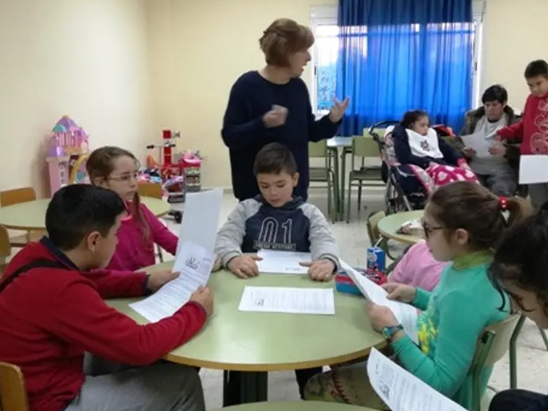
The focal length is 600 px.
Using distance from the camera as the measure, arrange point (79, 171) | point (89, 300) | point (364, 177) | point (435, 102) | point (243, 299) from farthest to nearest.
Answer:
point (435, 102) → point (364, 177) → point (79, 171) → point (243, 299) → point (89, 300)

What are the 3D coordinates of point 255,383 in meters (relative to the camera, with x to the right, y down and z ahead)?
(-0.05, 0.53, 1.77)

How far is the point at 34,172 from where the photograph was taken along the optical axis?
4.65 metres

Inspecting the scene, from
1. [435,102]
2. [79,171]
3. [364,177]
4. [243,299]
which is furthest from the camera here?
[435,102]

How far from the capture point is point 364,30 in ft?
23.3

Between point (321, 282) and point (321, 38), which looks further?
point (321, 38)

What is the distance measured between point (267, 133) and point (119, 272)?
3.07ft

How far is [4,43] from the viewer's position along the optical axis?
4247mm

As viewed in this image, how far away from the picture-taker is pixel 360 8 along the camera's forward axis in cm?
703

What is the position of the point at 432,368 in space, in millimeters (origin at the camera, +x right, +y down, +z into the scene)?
(383, 395, 1456)

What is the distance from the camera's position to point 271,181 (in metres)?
2.24

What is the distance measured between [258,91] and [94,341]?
1.46 metres

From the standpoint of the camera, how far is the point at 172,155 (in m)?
7.56

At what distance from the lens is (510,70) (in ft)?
23.2

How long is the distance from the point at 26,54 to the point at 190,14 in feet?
10.7

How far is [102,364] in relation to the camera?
5.81 ft

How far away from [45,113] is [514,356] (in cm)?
401

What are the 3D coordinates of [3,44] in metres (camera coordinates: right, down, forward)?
(-1.92, -1.14, 4.23)

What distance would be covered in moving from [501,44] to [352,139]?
260 centimetres

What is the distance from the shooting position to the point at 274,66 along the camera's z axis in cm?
253

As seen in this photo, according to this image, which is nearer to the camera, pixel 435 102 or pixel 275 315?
pixel 275 315

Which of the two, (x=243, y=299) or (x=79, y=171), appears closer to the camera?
(x=243, y=299)

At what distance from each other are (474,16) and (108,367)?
6.53m
